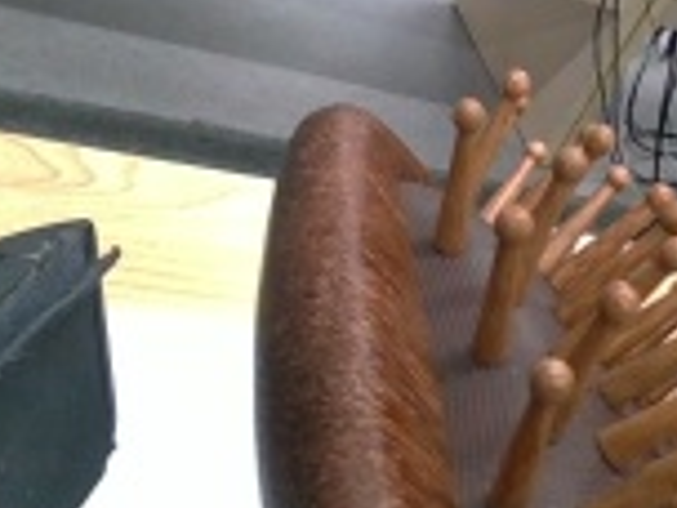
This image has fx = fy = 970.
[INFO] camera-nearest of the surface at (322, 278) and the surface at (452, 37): the surface at (322, 278)
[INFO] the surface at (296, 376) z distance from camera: 0.072 m
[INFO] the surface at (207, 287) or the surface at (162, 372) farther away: the surface at (207, 287)
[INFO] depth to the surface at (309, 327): 0.073 m
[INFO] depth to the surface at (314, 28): 1.751 m
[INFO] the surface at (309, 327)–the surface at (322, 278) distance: 0.004 m
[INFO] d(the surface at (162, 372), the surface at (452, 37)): 1.751 m
